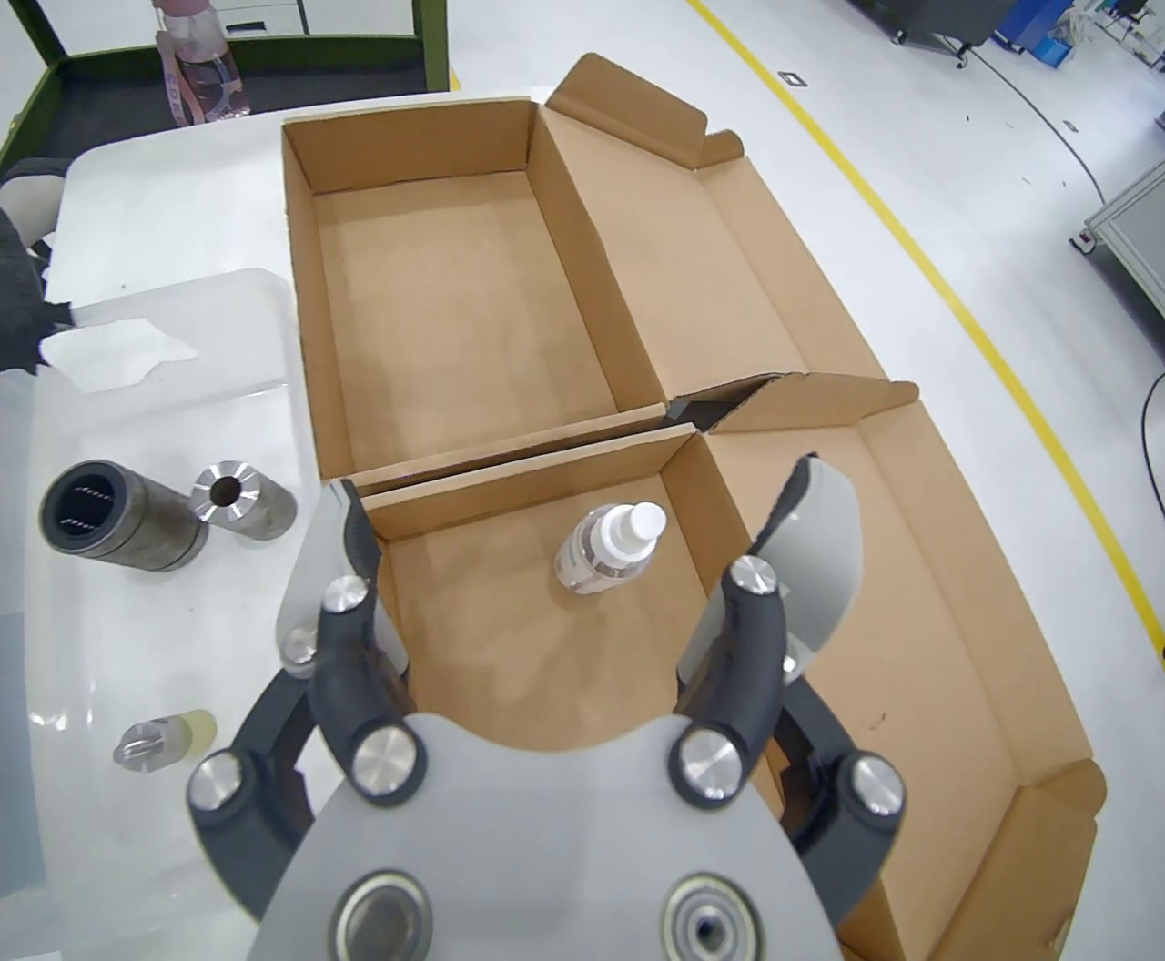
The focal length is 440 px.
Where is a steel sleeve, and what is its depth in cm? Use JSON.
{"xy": [241, 501], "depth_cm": 24.3}
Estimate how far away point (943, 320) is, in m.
1.36
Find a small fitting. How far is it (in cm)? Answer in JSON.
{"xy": [165, 738], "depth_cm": 20.3}
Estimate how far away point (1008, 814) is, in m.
0.27
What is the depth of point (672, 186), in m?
0.43
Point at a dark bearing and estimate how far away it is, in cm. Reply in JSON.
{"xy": [119, 522], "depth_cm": 21.2}
